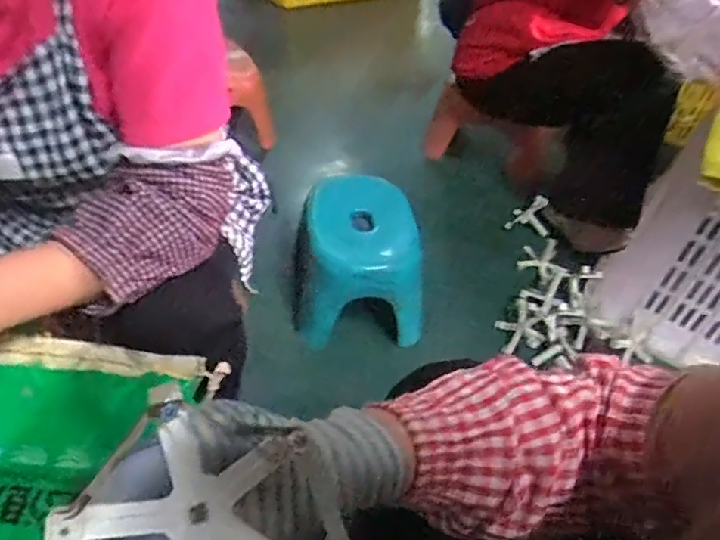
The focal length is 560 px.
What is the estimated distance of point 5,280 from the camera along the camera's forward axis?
41.2cm

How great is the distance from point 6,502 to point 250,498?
0.277m

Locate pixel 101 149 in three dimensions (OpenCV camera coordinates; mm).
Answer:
(-256, -120, 556)

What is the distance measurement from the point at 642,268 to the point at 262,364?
0.764 metres

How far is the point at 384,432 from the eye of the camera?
313 mm

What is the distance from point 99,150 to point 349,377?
64.5 centimetres

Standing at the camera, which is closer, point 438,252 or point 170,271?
point 170,271

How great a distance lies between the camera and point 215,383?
0.478m

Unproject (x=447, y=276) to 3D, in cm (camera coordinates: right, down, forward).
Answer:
(19.0, 1.4, 122.3)

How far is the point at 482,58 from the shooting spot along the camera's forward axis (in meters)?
1.296

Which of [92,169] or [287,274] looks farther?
[287,274]

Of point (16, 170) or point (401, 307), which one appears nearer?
point (16, 170)

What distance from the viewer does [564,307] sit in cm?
111.1

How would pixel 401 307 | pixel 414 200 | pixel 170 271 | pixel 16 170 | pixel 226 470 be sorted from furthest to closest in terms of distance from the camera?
1. pixel 414 200
2. pixel 401 307
3. pixel 16 170
4. pixel 170 271
5. pixel 226 470

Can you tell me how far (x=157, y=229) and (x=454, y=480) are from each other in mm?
326

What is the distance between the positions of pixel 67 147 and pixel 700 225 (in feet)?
3.145

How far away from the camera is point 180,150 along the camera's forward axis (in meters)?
0.513

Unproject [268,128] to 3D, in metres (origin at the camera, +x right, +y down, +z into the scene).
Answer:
(-0.235, -0.362, 1.432)

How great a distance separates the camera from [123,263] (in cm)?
47.3

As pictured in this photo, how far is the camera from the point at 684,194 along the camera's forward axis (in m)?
1.039

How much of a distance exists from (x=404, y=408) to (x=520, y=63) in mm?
1164

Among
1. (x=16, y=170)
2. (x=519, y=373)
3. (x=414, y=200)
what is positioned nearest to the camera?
(x=519, y=373)

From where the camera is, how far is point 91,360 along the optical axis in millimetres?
475
